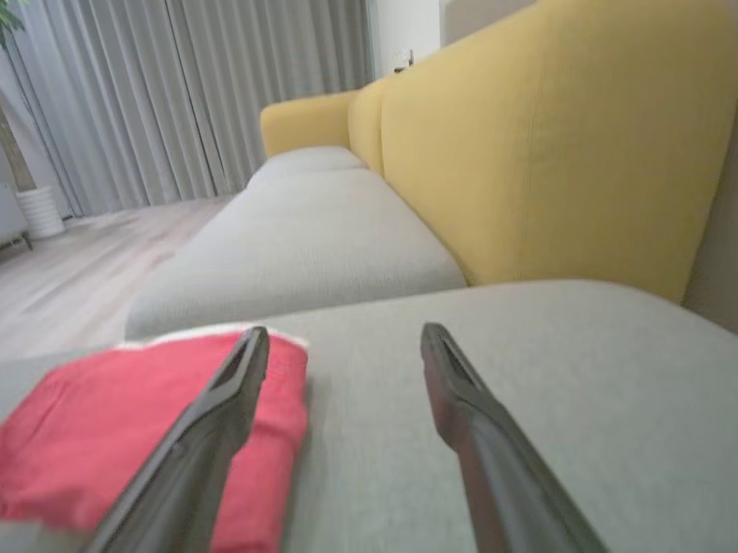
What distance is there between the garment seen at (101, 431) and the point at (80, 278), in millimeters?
around 2034 mm

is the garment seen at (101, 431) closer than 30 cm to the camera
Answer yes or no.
yes

